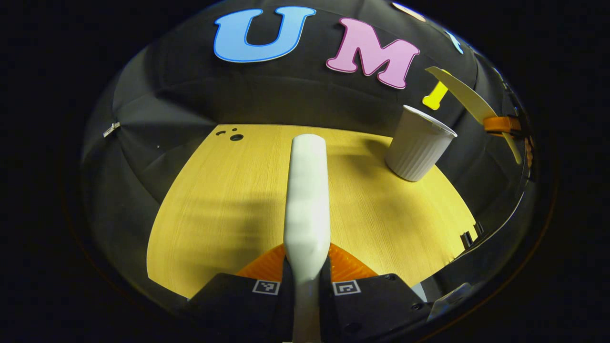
How far away from the viewer does point (298, 219) sit (mm)? Digits only.
Answer:
108
Could you check which is nearer to the camera, point (404, 203) or point (178, 152)?
Answer:
point (404, 203)
camera distance: point (395, 268) less than point (223, 78)? Yes or no?
Answer:
yes
Looking at this photo, what's the depth of point (285, 134) (mm)? Digits only.
Answer:
585
If you stretched a string from point (178, 152) straight to point (298, 219), how long would it be (mm)? Digits only.
Answer:
692
Range to point (335, 140) (mm)? Digits only.
Answer:
591
Please determine how far apart point (285, 134) and point (395, 268) are. Report lengths in mm. Digits only.
Answer:
614
